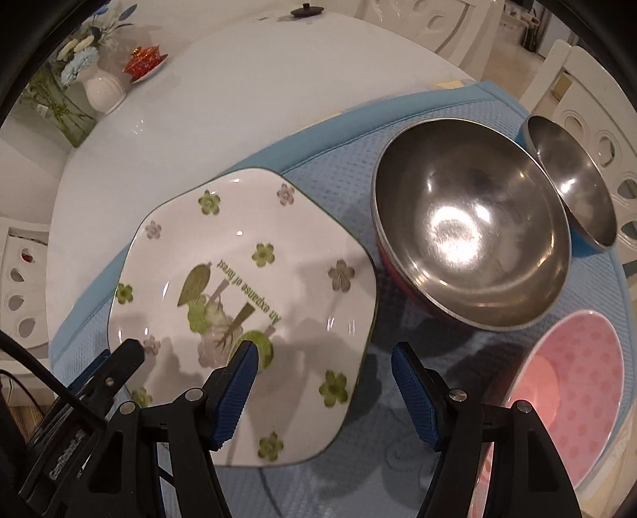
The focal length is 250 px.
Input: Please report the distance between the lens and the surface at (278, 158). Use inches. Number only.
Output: 7.0
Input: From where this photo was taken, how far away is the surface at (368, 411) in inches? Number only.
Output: 5.4
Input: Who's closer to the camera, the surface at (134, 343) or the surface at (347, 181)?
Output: surface at (134, 343)
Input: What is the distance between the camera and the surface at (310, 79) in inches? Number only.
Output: 8.6
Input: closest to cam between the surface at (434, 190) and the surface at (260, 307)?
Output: surface at (434, 190)
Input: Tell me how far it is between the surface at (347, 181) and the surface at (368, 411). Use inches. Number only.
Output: 6.2
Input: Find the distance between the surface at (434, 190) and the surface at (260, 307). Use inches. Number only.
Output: 5.0
